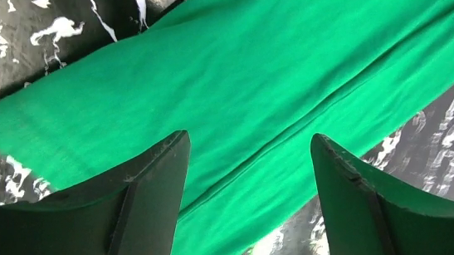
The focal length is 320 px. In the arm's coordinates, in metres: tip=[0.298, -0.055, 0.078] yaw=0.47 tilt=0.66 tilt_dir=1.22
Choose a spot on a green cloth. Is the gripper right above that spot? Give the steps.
Green cloth: pixel (342, 29)
Going straight down, the gripper lands at: (200, 90)
Error right in the picture ≈ 0.110 m
Error up in the picture ≈ 0.027 m
Picture right, in the arm's axes = (cos(yaw), sin(yaw)) = (cos(0.47), sin(0.47)) = (0.892, 0.453)
Picture up, in the arm's axes = (-sin(yaw), cos(yaw)) = (-0.453, 0.892)
Move = error right · picture right + error up · picture up = 0.110 · (0.892, 0.453) + 0.027 · (-0.453, 0.892) = (0.086, 0.074) m
Goal = tip + move = (0.298, -0.055) + (0.086, 0.074) = (0.384, 0.019) m
Distance to move = √(0.086² + 0.074²) = 0.113 m
Lined up (within 0.02 m)? 0.113 ≥ 0.02, so no
